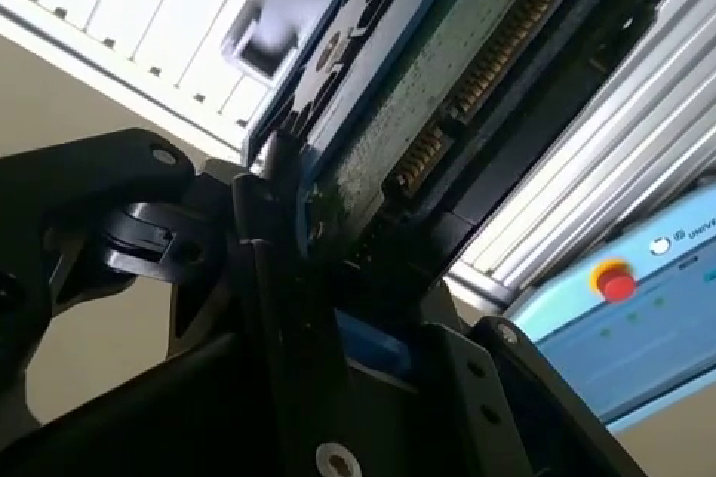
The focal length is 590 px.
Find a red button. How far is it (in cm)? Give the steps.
Pixel: (615, 282)
Edges: (598, 285), (635, 285)
Size in pixels = 635 - 598 = 37 px
Real size ≈ 3.1 cm
Distance from the camera = focal length * real size / size in pixels = 590 * 3.1 / 37 = 49.4 cm
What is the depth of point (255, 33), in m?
0.44
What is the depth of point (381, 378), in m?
0.10
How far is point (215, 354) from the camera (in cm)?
8.5
